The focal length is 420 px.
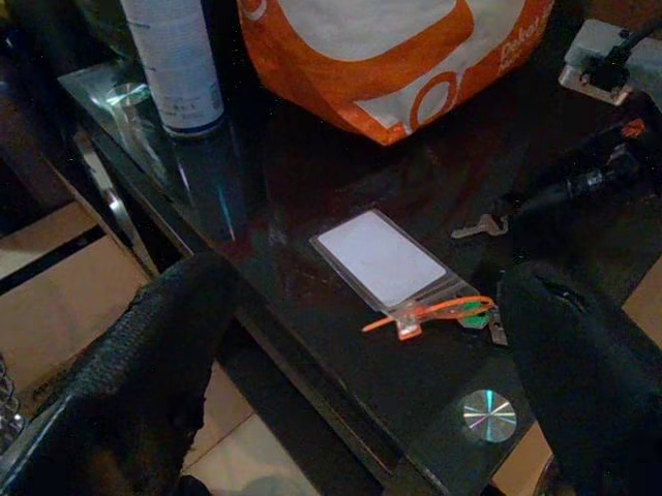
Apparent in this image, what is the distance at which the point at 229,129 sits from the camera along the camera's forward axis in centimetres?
41.4

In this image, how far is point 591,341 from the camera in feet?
0.221

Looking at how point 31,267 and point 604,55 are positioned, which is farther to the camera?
point 31,267

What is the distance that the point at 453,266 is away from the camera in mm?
297

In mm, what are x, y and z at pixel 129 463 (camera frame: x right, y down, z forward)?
(-29, 31, 60)

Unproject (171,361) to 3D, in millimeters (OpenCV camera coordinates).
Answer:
(-26, 18, 69)

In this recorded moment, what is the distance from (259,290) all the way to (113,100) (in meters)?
0.312

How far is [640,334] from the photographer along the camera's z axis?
6.7cm

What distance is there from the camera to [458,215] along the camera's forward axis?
330mm

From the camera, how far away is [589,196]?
25.4cm

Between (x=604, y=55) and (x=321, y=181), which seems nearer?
(x=604, y=55)

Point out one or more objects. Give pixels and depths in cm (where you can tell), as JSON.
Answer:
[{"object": "orange tag", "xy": [430, 311], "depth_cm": 25.6}, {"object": "round metal stud", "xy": [489, 416], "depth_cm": 23.2}, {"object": "clear card holder", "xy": [382, 258]}]

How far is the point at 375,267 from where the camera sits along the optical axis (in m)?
0.290

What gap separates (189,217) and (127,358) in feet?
0.993

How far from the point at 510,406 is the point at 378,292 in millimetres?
100

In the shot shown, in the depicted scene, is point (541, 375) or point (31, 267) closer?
point (541, 375)

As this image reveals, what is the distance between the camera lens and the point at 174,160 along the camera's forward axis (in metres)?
0.391

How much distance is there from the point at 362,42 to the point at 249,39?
11.2cm
